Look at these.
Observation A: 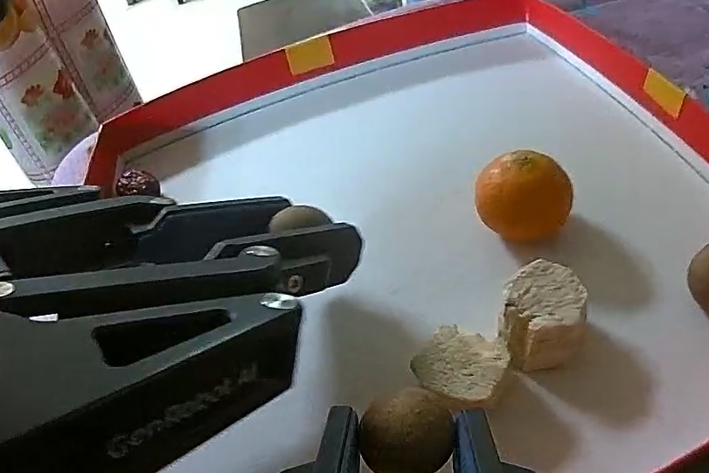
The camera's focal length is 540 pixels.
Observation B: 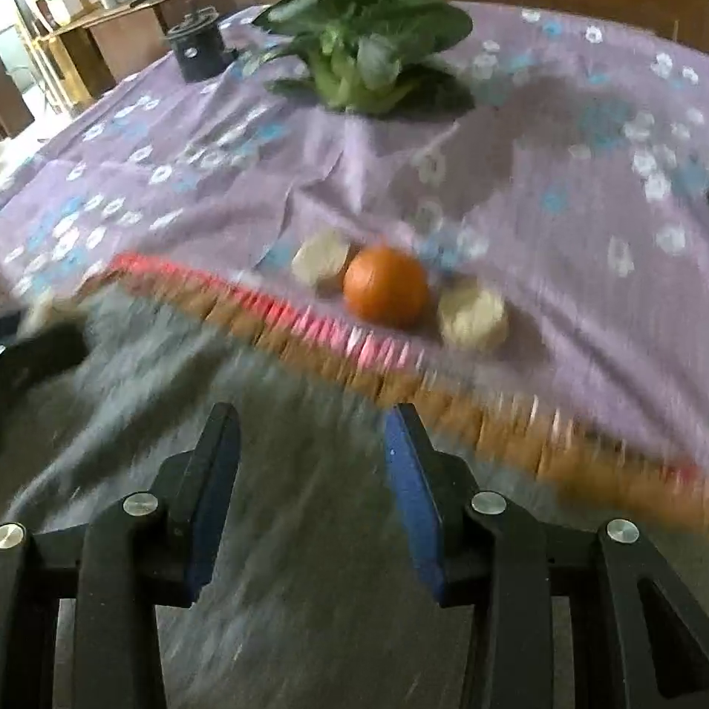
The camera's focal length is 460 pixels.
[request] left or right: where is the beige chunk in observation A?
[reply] Right
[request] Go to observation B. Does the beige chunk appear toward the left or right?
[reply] Right
